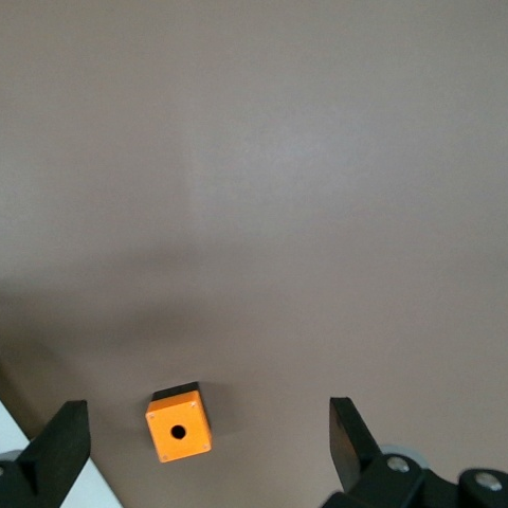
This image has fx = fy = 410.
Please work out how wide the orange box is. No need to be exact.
Around 8 centimeters, I'd say.
